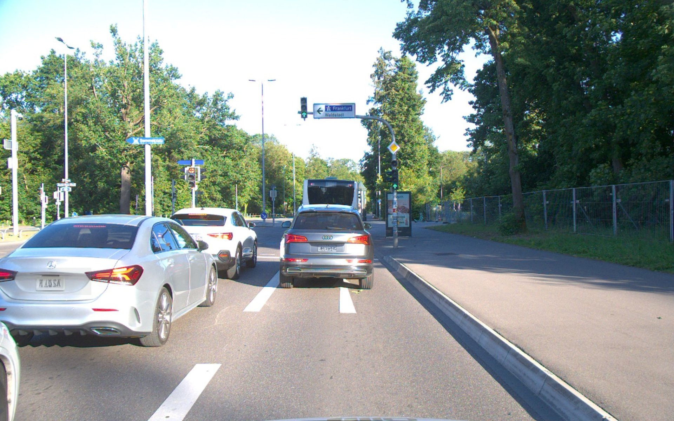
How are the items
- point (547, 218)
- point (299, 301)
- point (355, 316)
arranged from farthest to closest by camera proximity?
1. point (547, 218)
2. point (299, 301)
3. point (355, 316)

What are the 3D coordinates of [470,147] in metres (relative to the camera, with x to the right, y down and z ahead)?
(8.93, -3.97, 39.66)

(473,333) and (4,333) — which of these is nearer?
(4,333)

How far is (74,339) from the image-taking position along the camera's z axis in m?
6.44

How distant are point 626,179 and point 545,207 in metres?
5.20

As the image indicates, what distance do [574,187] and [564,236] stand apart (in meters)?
6.80

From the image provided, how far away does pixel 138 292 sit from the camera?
5.76m

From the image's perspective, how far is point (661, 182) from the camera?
65.3 ft

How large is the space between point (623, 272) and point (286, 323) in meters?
7.52

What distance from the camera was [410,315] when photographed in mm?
8490

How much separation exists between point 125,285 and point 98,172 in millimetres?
65092

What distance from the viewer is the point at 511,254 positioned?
16.8 metres

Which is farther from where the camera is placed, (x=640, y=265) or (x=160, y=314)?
(x=640, y=265)

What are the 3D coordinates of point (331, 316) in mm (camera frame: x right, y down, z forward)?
(-153, 1512, 8177)

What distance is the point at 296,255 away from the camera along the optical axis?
409 inches

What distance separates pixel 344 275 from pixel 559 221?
18208 mm

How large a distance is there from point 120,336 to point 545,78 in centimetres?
2662

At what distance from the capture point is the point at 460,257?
1633 cm

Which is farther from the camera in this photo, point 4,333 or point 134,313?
point 134,313

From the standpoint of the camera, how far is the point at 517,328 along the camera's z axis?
6.56 m

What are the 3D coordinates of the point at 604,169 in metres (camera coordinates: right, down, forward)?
(10.61, -1.44, 22.97)

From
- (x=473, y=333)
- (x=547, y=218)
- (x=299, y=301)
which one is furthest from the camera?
(x=547, y=218)

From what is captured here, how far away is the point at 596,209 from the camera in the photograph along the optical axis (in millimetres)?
26109
